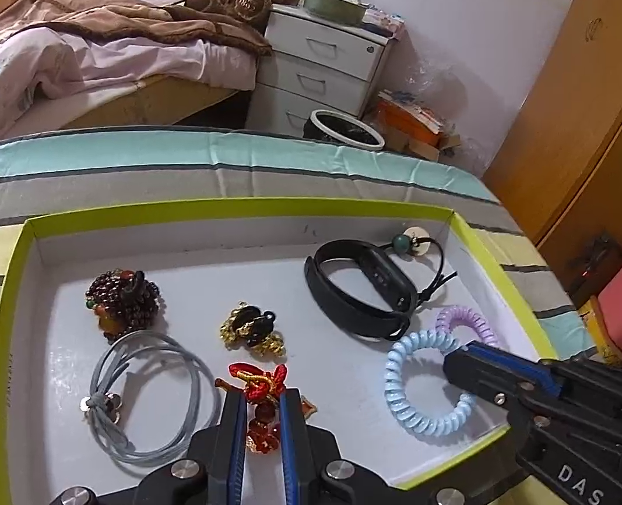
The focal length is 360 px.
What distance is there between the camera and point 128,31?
68.7cm

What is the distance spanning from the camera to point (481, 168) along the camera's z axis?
1.560 metres

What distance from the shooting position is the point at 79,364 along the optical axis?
12.3cm

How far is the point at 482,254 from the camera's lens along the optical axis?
0.237 m

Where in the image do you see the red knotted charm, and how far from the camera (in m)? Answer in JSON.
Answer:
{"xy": [262, 394], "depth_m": 0.122}

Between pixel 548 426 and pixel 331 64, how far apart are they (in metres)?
1.201

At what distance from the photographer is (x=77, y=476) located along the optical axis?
9.1 cm

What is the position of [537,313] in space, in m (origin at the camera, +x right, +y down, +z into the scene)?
(0.201, 0.045, 0.266)

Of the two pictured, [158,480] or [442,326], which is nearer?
[158,480]

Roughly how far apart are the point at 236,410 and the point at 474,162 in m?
1.739

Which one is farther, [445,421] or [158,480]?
[445,421]

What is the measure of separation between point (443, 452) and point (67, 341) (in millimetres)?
186

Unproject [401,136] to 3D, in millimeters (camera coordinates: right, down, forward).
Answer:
(367, -470, 1359)

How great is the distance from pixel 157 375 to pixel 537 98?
159.9cm

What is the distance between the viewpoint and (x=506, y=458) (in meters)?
0.157

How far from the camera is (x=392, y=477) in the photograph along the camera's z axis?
0.131 metres

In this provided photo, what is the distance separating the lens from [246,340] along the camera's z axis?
0.152 m

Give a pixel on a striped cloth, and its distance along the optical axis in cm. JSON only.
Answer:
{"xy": [213, 161], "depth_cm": 26.1}

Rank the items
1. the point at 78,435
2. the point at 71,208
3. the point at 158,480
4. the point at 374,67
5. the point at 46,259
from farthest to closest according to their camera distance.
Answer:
the point at 374,67
the point at 71,208
the point at 46,259
the point at 78,435
the point at 158,480
